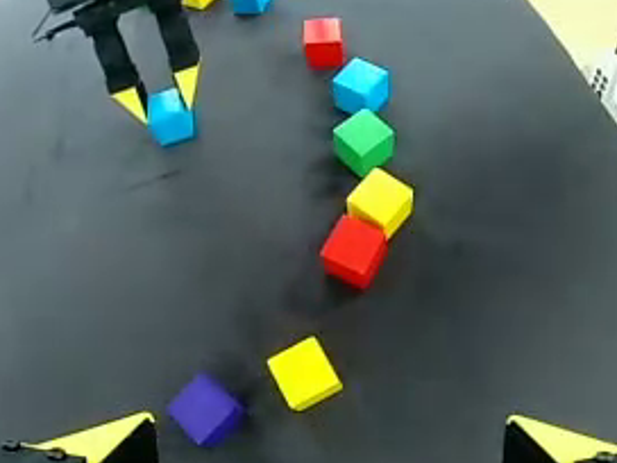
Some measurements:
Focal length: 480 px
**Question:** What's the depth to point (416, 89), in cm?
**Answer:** That's 36.3 cm.

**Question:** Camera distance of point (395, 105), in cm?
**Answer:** Roughly 35.9 cm from the viewpoint.

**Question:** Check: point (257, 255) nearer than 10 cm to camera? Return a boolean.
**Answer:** False

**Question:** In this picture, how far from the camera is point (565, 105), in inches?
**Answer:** About 13.3 in from the camera.

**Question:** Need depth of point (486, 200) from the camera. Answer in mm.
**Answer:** About 314 mm.

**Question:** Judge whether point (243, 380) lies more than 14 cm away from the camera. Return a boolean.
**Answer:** True

